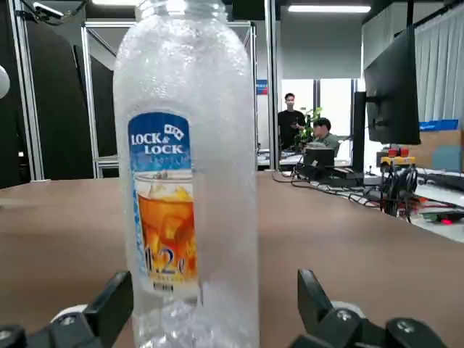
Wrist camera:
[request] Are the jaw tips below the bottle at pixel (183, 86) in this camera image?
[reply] yes
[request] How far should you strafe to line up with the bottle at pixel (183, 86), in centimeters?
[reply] left: 1.7
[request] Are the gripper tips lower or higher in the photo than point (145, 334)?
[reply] higher
